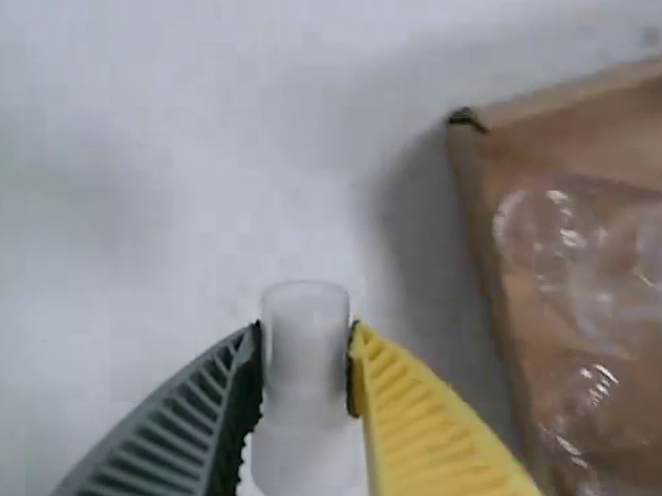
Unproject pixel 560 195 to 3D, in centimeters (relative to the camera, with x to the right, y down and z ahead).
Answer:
(8.5, -1.9, 22.2)

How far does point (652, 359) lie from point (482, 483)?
0.17 metres

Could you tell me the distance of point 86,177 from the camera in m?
0.23

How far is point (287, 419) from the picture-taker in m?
0.13

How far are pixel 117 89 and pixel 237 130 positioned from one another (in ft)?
0.15

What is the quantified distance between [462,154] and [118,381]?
16.3cm

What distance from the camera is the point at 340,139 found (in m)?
0.22

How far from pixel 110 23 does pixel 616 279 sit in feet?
0.69

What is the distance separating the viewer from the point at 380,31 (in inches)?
8.54

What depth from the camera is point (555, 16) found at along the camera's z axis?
0.699 ft

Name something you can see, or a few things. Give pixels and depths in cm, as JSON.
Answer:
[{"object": "cardboard box", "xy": [481, 163], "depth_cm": 20.7}]

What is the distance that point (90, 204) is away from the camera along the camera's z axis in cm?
23.1

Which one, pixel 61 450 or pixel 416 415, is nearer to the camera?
pixel 416 415

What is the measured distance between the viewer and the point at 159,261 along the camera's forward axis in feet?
0.77

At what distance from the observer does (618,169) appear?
0.22 m

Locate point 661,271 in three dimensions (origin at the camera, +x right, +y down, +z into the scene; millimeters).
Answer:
(124, 9, 226)

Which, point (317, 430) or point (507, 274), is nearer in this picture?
point (317, 430)
